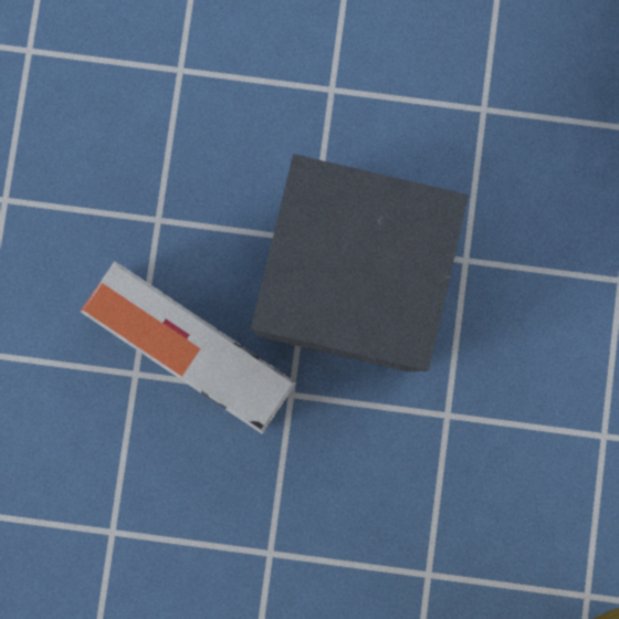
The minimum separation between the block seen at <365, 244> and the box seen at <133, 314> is 0.6 centimeters.
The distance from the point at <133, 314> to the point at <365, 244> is 7.4 centimeters.
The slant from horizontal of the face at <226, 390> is 0 deg.
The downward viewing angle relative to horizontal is 86 deg.
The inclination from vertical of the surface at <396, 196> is 90 deg.
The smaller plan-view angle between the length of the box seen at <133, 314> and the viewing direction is 57 deg.
